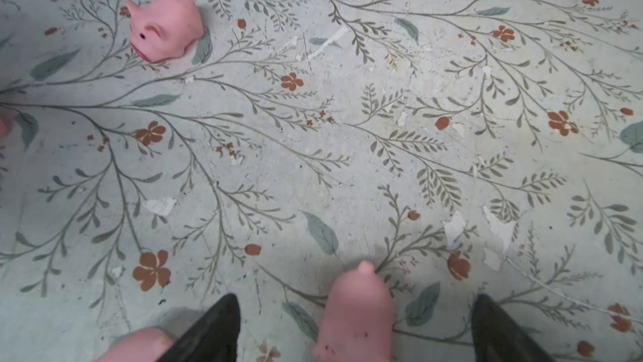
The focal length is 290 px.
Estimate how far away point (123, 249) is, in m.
0.14
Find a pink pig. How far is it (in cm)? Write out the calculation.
Pixel: (353, 348)
Opposite edges: (318, 334), (391, 332)
Span in pixels = sqrt((391 - 318)^2 + (334 - 332)^2) = 73 px
True span: about 3.0 cm
Distance = focal length * true span / span in pixels = 290 * 3.0 / 73 = 11.9 cm
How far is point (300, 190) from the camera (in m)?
0.16
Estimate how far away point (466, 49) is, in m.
0.21
